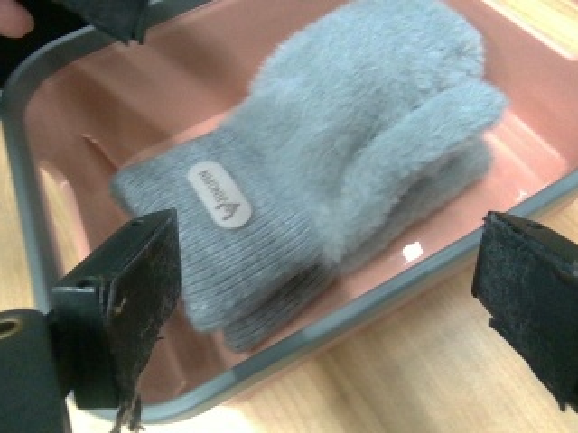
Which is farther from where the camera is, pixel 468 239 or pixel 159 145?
pixel 159 145

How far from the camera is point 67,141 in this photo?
0.216 metres

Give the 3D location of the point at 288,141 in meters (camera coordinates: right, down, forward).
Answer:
(0.000, -0.034, 0.178)

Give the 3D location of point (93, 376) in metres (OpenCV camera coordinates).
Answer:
(-0.033, 0.027, 0.065)

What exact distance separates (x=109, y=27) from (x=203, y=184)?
6.7 cm

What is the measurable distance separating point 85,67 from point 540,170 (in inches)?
10.40

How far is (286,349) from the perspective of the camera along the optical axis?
0.371 ft

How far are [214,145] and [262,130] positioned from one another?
0.024 meters

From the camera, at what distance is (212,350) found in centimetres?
19.6

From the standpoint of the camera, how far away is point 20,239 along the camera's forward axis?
248mm

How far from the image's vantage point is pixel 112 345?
0.064 metres

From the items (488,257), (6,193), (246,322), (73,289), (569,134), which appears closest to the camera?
(73,289)

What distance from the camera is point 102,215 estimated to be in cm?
21.3

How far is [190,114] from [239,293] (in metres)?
0.159

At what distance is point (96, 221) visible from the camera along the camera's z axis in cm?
20.3

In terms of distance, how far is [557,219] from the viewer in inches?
8.52

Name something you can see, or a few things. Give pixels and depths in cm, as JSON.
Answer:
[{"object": "pink tray", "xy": [540, 148], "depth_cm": 23.4}, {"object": "grey mitten", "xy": [331, 172], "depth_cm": 17.0}]

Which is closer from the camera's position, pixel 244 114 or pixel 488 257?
pixel 488 257
